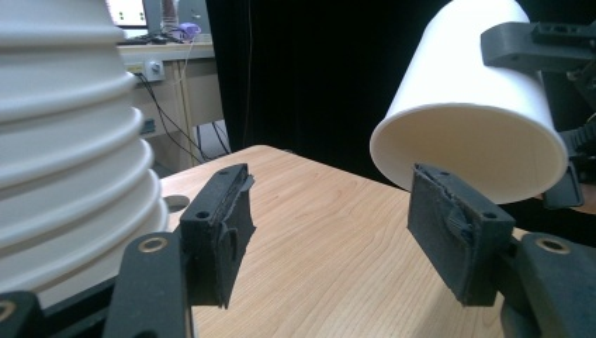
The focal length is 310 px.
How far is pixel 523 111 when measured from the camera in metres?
0.119

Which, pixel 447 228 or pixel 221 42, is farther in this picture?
pixel 221 42

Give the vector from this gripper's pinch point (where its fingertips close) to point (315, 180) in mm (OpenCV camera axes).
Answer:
(19, 13, 376)

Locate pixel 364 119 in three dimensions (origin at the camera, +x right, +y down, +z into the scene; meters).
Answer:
(0.275, -0.199, 1.231)

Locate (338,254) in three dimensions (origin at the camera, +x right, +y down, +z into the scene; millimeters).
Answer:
(45, 94, 333)

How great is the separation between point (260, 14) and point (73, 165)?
1397 millimetres

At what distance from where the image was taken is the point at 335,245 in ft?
1.134

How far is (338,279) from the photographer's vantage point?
29.9 centimetres

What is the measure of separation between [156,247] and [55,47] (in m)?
0.055

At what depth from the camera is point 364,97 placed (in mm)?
1198

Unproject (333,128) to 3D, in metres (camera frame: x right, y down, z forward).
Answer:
(0.166, -0.177, 1.366)

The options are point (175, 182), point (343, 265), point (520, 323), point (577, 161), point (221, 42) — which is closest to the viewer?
point (520, 323)

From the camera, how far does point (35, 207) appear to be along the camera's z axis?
73 mm

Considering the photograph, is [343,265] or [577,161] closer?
[577,161]

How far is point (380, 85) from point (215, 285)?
1162 millimetres

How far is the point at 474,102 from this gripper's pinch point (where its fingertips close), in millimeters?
73

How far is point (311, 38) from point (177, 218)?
1.113 metres

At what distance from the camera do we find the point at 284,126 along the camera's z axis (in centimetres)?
156.4

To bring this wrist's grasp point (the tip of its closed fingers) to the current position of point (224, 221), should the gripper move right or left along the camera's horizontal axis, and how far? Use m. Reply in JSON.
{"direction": "left", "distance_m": 0.029}

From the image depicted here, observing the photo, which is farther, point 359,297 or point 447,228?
point 359,297

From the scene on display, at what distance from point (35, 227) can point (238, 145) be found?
4.938 ft

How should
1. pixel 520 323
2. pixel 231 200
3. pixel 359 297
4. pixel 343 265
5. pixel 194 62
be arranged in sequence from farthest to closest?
pixel 194 62, pixel 343 265, pixel 359 297, pixel 231 200, pixel 520 323

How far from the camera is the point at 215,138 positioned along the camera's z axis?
5.970 ft

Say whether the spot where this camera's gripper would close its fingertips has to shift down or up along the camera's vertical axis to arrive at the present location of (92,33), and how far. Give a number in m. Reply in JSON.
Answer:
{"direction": "up", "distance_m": 0.043}

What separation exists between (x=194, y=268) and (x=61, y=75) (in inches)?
2.32

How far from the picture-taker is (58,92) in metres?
0.075

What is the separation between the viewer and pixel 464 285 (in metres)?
0.072
